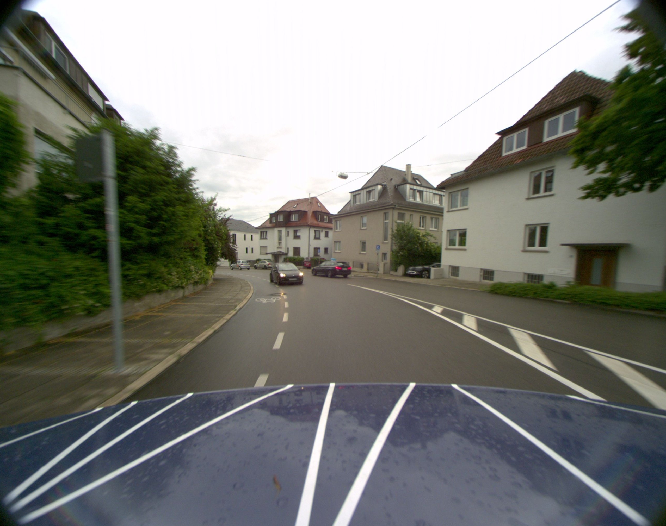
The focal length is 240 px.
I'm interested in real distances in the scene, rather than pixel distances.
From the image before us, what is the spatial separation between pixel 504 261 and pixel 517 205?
3400mm

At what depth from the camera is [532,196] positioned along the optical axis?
44.9 feet

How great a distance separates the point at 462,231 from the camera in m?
18.0

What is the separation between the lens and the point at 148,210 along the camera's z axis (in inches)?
220

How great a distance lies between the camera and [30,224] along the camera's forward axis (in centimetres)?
491

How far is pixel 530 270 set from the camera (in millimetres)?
13636

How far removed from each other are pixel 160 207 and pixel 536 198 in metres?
17.7

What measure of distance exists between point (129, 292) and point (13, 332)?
2479 mm

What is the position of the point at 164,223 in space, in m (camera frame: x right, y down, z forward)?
(-4.26, -1.01, 6.00)

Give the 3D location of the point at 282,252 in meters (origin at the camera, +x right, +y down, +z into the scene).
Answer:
(-9.35, -1.96, 43.30)

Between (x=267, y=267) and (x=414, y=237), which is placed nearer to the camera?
(x=414, y=237)

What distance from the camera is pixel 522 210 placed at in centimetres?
1402

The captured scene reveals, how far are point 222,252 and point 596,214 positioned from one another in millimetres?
20671

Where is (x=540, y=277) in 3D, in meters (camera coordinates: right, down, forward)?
(11.61, 0.83, 13.28)

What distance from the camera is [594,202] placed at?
9308mm

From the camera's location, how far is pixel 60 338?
4431 millimetres

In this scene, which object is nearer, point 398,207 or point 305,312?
point 305,312

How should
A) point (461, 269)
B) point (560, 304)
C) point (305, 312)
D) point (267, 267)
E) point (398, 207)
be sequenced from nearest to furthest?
point (305, 312) → point (560, 304) → point (461, 269) → point (398, 207) → point (267, 267)

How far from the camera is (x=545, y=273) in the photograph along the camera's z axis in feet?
42.5

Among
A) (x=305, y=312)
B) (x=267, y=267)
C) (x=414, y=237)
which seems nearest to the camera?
(x=305, y=312)

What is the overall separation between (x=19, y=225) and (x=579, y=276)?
63.8 feet

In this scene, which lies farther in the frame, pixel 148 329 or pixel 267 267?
pixel 267 267

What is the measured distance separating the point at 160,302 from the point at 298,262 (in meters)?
32.3
